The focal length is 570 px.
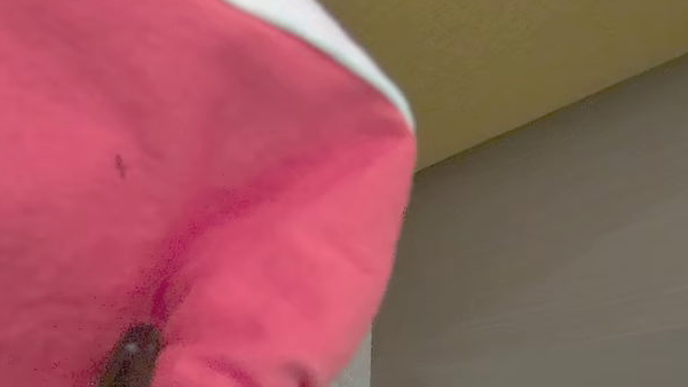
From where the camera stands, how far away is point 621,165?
0.491 m

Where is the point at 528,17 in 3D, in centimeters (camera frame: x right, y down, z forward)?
(11.5, -11.1, 43.3)

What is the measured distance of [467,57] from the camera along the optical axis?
0.460 metres

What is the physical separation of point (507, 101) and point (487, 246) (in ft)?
0.398

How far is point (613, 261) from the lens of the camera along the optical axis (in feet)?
1.511

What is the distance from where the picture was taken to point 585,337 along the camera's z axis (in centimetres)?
44.7

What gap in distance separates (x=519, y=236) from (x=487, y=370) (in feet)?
0.380

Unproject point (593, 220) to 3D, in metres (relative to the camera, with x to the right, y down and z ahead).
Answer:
(0.183, 0.024, 0.484)

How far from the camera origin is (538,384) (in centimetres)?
51.4

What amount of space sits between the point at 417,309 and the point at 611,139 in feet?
0.659

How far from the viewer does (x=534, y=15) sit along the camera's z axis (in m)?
0.432

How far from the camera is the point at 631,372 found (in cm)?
47.3

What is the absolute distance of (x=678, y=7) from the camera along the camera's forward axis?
428 mm

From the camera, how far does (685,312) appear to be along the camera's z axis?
415 millimetres

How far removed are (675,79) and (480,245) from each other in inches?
7.00

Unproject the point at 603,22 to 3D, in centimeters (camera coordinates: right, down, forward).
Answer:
(16.2, -10.7, 43.7)
